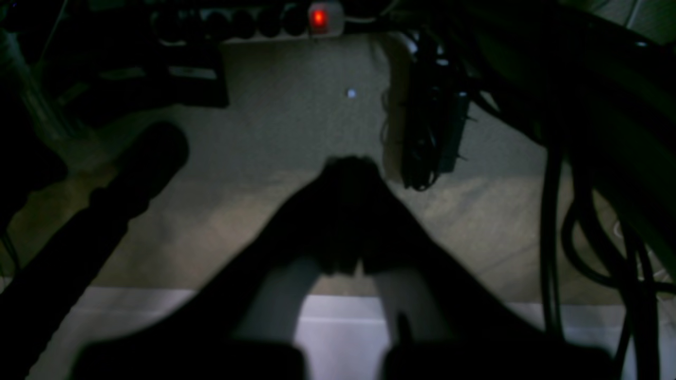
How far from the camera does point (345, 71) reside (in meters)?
0.37

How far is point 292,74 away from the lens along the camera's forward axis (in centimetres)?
37.9

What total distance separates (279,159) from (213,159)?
4.29 inches

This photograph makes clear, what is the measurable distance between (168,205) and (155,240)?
0.11 m

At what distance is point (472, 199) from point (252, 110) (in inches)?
15.05

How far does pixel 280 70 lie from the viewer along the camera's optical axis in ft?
1.24

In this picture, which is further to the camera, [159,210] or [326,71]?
[159,210]

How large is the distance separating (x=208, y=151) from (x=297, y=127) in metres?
0.15

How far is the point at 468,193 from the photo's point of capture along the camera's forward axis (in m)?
0.48

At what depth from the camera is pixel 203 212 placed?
0.53 meters

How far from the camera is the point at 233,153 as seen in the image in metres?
0.45

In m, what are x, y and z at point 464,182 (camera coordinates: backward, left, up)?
(-0.472, -0.199, 0.017)

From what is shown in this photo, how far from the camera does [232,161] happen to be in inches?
18.20

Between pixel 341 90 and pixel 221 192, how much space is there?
277mm

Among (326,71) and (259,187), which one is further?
(259,187)

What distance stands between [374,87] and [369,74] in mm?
19

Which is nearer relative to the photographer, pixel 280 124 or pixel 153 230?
pixel 280 124

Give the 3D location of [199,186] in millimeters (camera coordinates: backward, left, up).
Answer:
(-497, 249, 12)

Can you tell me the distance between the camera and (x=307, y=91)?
39.1 centimetres

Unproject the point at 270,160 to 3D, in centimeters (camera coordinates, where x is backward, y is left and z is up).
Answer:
(-45.7, 11.7, 5.2)

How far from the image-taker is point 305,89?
39.0 cm
